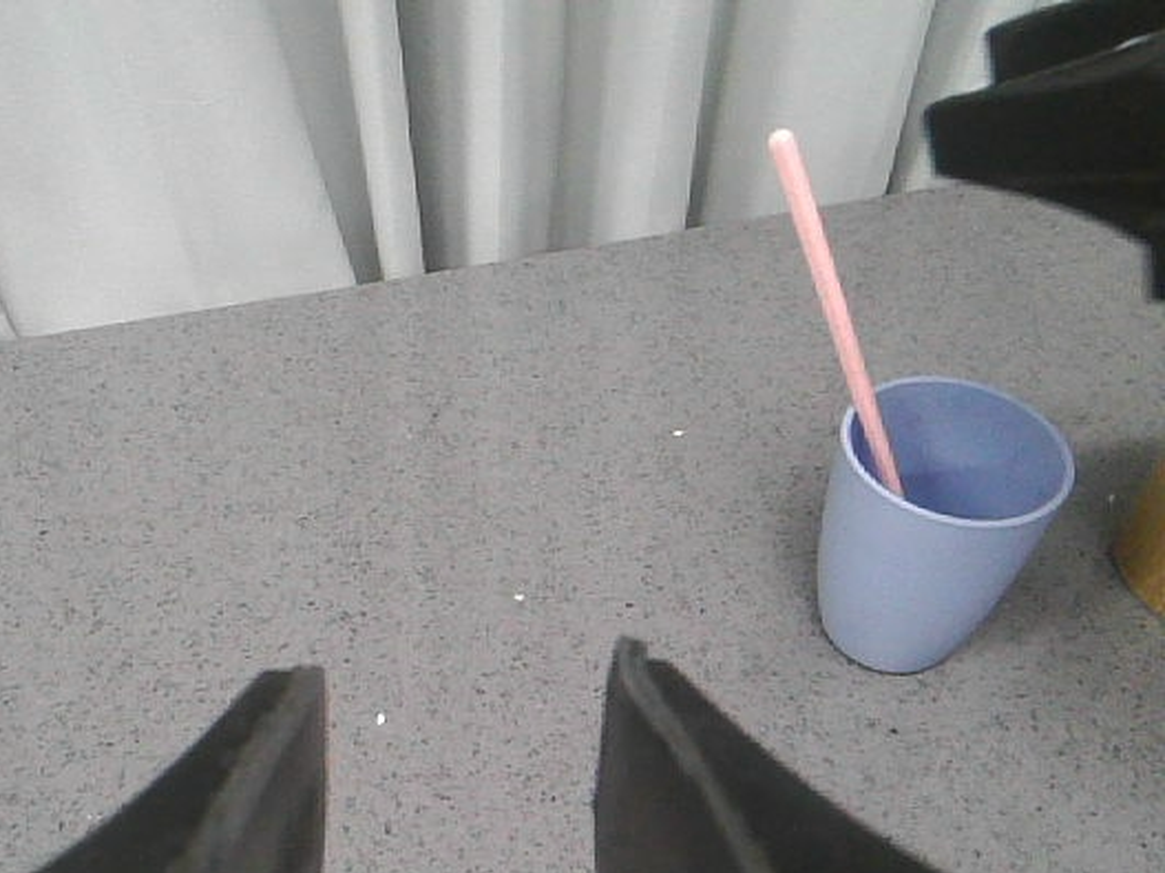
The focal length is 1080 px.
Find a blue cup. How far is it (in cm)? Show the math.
Location: (916, 564)
Edge pixels: (836, 646), (996, 391)
Size in pixels = √((996 − 836)² + (646 − 391)²) = 301 px
Physical size ≈ 11.7 cm
Distance = focal length × physical size / size in pixels = 1080 × 11.7 / 301 = 42.0 cm
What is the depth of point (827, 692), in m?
0.441
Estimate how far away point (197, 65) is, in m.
0.538
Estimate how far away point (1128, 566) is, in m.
0.474
